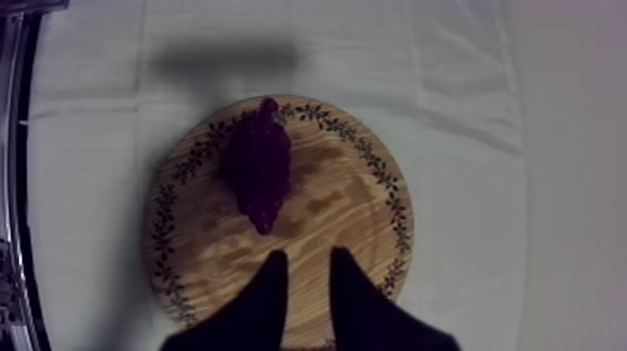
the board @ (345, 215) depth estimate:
407 millimetres
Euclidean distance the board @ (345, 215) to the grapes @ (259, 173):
124 millimetres
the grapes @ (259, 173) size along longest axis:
113 millimetres
